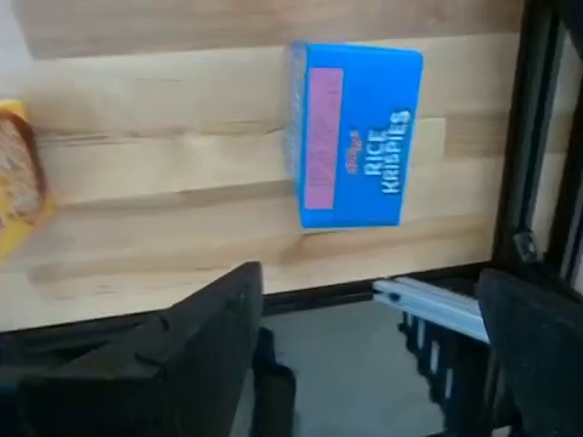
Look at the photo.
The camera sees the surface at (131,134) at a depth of 26.5 centimetres.
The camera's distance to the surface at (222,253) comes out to 30.8 centimetres.
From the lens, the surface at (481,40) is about 25.1 centimetres away.
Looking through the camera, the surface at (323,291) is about 33.1 centimetres away.
